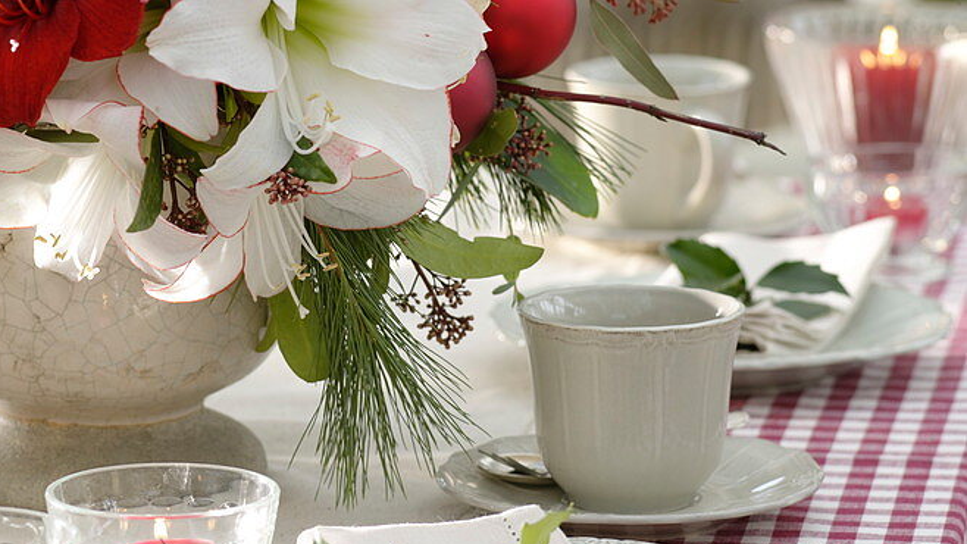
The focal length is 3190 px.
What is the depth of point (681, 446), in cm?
138.9
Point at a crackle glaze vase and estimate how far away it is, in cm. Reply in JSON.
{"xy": [68, 363], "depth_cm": 140.9}
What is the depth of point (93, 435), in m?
1.46
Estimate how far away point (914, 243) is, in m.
1.87
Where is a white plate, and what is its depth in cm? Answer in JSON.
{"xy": [839, 355], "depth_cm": 162.5}
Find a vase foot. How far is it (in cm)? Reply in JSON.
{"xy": [72, 449], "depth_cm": 145.1}
